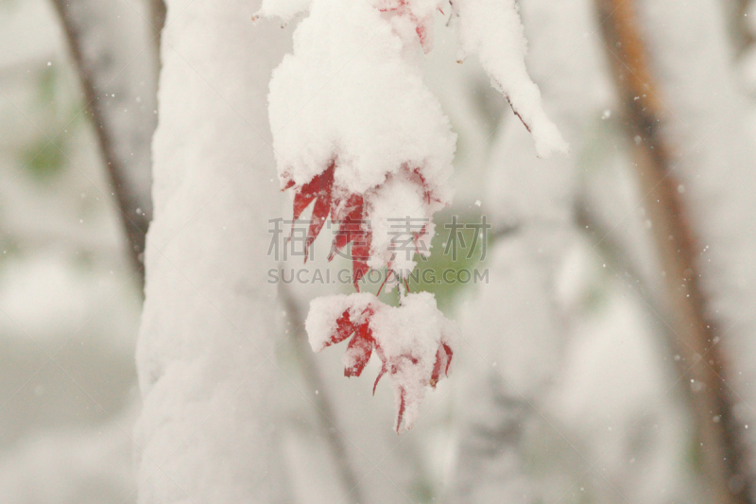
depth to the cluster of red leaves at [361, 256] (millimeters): 255
